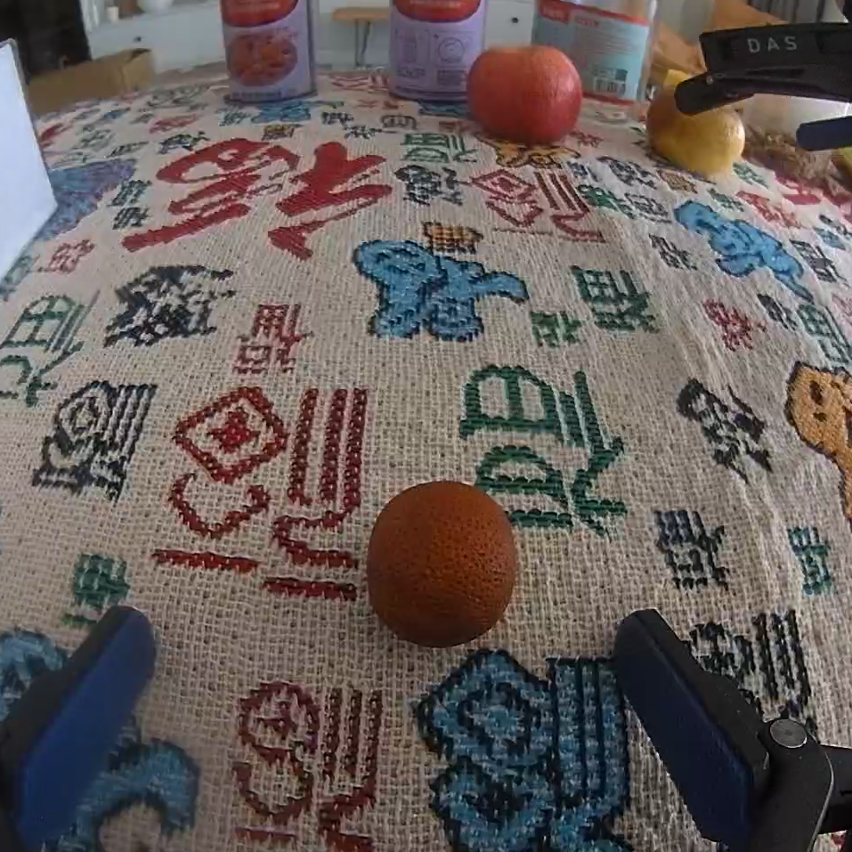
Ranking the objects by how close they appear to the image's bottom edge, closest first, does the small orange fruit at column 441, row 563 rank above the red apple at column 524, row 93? Yes
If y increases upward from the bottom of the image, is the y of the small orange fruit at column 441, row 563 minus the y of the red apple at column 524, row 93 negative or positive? Negative
